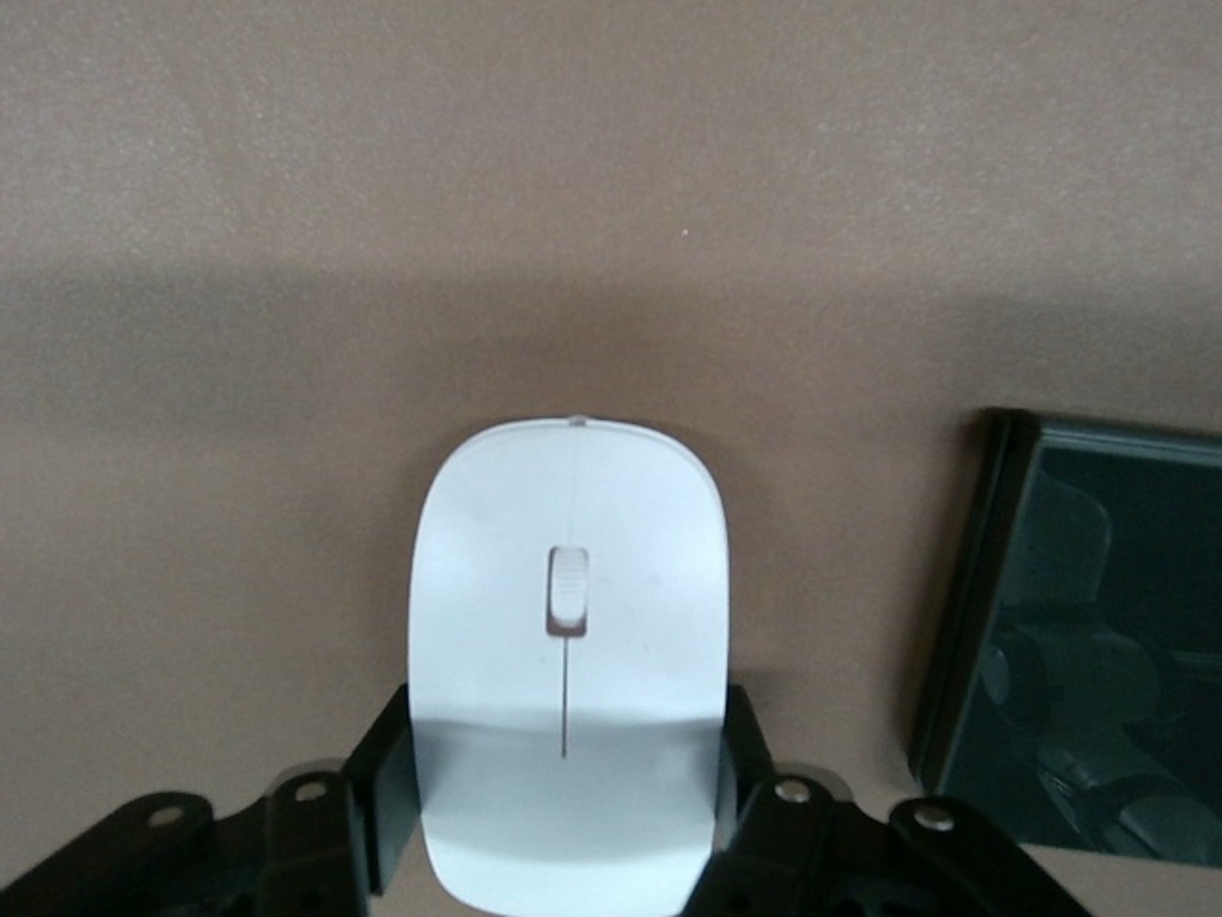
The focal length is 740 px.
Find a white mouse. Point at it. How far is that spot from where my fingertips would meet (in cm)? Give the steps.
Where the fingertips would meet: pixel (570, 746), depth ≈ 16.4 cm
White mouse: pixel (569, 619), depth ≈ 12.0 cm
Forward = object depth − fingertip depth = 12.0 − 16.4 = -4.4 cm
Right of the fingertips ≈ 0.3 cm
Down from the fingertips ≈ -3.8 cm
Distance = √(forward² + right² + down²) = √((-4.4)² + 0.3² + (-3.8)²) = 5.8 cm
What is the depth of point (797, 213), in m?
0.126
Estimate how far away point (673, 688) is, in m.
0.123
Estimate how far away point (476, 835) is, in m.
0.132
